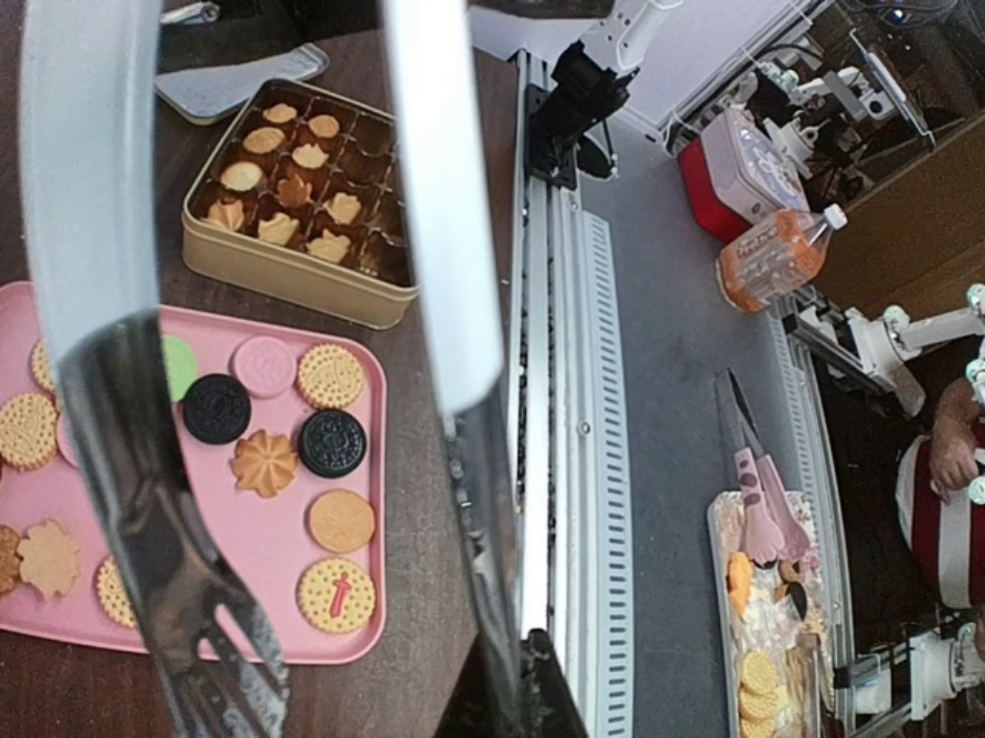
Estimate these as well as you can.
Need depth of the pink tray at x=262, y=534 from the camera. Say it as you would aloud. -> eleven inches
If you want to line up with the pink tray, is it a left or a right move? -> left
